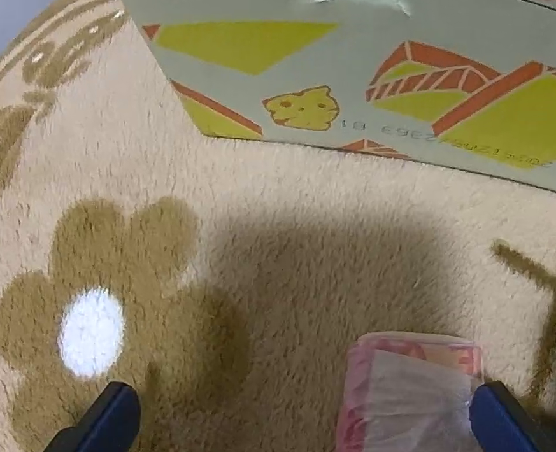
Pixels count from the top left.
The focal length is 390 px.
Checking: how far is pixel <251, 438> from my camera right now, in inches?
4.6

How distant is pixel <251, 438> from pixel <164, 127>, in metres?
0.140

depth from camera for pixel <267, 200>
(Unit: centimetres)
15.4

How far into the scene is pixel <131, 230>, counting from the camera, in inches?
6.2

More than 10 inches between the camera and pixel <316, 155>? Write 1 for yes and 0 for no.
0

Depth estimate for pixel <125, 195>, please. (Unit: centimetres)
16.6

